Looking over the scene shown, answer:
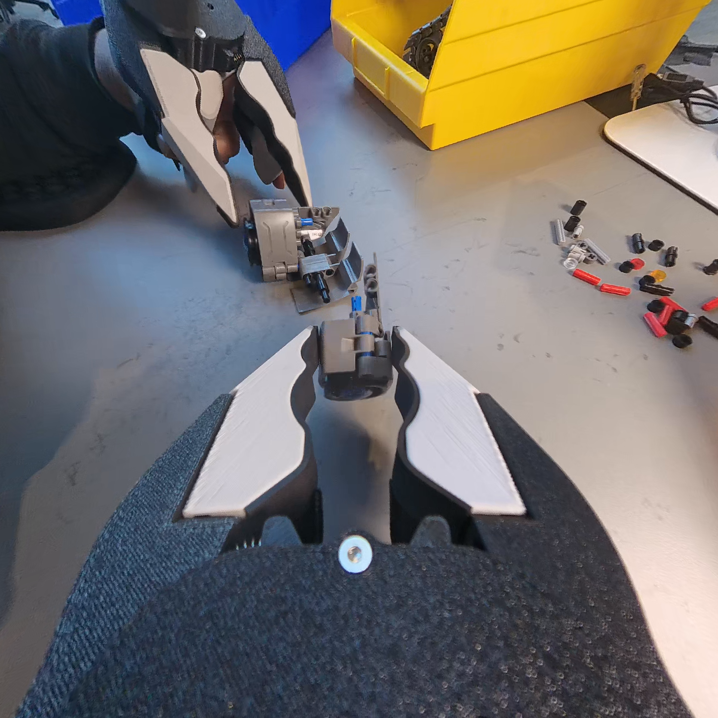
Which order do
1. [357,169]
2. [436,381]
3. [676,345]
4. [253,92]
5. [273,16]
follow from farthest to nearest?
[273,16] > [357,169] > [253,92] > [676,345] > [436,381]

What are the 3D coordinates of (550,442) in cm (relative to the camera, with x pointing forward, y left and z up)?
(15.8, -10.0, -4.4)

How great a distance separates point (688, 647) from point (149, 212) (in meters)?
0.427

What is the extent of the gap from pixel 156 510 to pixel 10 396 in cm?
22.2

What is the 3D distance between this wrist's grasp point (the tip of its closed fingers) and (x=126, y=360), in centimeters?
16.1

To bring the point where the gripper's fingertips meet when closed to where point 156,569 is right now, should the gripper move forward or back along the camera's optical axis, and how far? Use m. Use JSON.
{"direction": "back", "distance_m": 0.100}

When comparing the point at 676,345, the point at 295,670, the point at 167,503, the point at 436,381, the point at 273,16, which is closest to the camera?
the point at 295,670

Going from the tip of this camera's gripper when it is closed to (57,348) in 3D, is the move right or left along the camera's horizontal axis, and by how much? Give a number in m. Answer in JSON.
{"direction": "left", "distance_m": 0.207}

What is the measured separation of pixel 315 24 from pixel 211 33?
32.8 cm

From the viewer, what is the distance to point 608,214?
9.08 inches

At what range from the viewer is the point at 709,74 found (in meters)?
0.313

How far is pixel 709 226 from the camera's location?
0.218m

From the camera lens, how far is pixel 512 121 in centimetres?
29.0

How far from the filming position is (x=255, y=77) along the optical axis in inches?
8.04

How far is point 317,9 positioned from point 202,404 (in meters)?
0.538

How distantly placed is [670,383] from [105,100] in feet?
1.462

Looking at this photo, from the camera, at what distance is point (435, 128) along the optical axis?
0.264 meters

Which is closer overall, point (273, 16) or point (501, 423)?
point (501, 423)

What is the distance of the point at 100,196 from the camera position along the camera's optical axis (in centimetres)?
27.4

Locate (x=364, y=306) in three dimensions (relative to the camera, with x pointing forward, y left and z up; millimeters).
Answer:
(214, -4, 38)

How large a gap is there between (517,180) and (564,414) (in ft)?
0.678

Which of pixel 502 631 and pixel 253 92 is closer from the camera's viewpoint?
pixel 502 631

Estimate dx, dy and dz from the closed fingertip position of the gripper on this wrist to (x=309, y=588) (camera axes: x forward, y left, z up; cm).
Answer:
(-10.5, 0.8, -5.1)

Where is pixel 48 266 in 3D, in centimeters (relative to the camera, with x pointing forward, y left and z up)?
(24.6, 25.3, 7.5)

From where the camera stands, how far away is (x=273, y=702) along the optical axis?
0.037 metres

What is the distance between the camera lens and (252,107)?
206 mm
